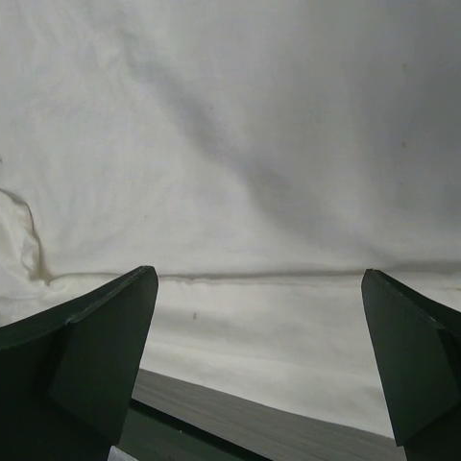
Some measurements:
How much does the wrist need to advance for the fingertips to be even with the cloth near <263, 151>?
A: 7.6 cm
B: 3.8 cm
Answer: A
